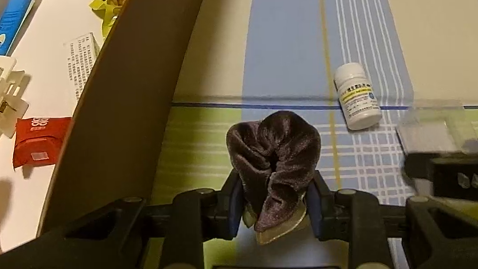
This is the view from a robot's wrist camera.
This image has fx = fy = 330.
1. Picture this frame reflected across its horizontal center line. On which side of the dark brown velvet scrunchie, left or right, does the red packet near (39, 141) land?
left
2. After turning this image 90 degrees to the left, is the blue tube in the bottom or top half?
bottom
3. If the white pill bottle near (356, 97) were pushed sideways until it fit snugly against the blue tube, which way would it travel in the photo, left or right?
left
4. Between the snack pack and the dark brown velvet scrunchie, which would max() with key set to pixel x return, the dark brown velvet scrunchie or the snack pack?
the dark brown velvet scrunchie
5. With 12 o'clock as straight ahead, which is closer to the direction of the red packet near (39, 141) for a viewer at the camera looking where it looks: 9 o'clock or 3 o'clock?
9 o'clock
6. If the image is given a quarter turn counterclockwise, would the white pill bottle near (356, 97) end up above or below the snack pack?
above
